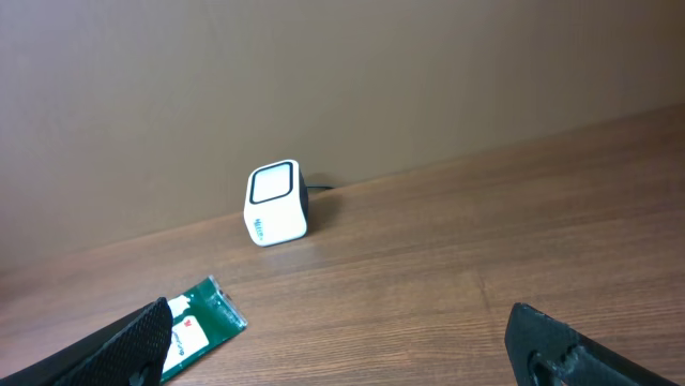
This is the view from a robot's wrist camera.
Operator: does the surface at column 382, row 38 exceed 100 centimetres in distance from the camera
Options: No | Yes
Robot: No
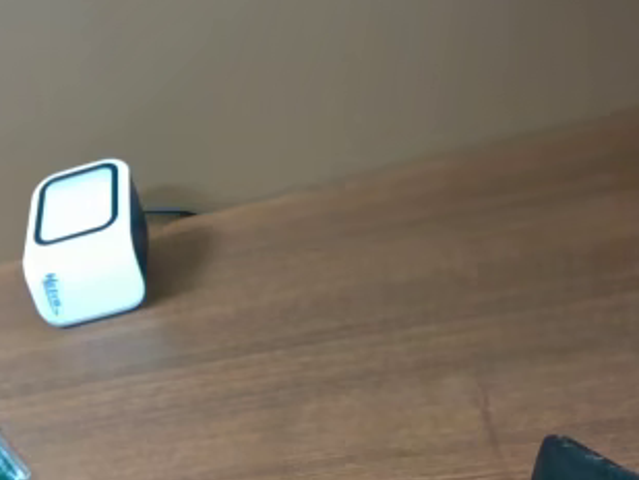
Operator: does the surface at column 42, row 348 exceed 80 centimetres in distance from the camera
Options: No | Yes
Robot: No
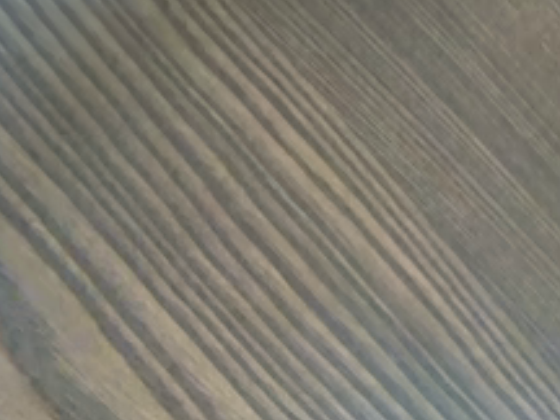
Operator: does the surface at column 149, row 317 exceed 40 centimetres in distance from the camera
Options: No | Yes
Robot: No
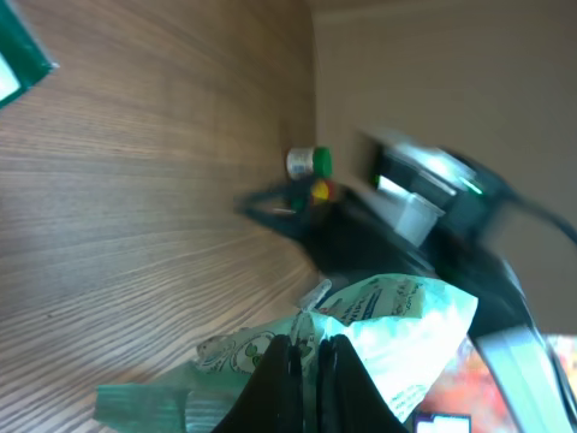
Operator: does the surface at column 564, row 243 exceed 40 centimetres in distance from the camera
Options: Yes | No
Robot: Yes
